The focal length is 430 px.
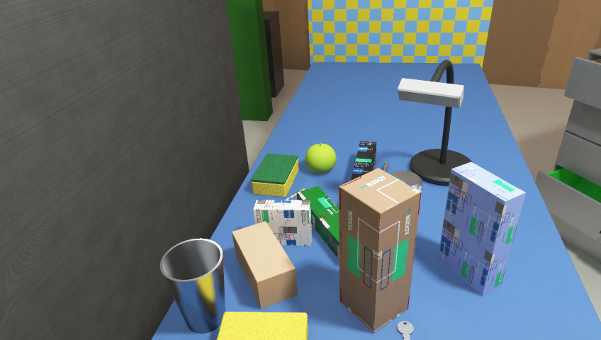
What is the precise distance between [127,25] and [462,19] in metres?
1.03

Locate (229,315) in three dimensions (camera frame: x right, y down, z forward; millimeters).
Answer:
(-90, 186, 545)

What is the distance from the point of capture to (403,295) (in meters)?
0.56

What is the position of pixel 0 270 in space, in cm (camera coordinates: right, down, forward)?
(-49.1, 16.5, 69.8)

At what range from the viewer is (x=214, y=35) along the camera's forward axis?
1.46m

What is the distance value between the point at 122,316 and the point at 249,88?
5.702 ft

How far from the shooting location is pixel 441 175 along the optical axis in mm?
839

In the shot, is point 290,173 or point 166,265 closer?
point 166,265

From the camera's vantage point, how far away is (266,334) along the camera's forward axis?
51.7cm

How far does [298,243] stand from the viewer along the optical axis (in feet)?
2.32

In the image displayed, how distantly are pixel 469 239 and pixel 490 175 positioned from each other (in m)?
0.09

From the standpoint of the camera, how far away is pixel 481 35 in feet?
4.62

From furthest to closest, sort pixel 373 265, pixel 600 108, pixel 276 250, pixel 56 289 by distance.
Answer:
pixel 600 108 → pixel 56 289 → pixel 276 250 → pixel 373 265

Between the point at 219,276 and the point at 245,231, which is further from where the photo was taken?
the point at 245,231

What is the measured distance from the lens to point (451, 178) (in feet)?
1.94

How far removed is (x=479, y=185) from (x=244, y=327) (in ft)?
1.14

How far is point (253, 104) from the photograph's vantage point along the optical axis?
2.60m
